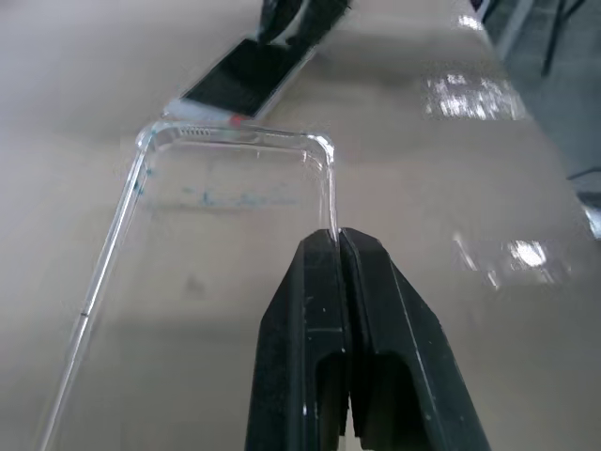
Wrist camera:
**Question:** For this photo, is the surface at <338, 278> or the surface at <485, 244> closer to the camera?
**Answer:** The surface at <338, 278>.

**Question:** What's the distance from my viewpoint to the surface at <518, 111> in m?
**Answer:** About 0.228 metres.

**Question:** What's the camera's distance to the surface at <87, 369> in m?
**Answer:** About 0.122 metres.

**Question:** Is the distance from the camera to the surface at <270, 56> greater than the distance to the surface at <408, 209>? Reply YES or NO.
**Answer:** YES.

**Question:** Can you tell how far the surface at <218, 256> is from the camera in m?
**Answer:** About 0.152 metres.

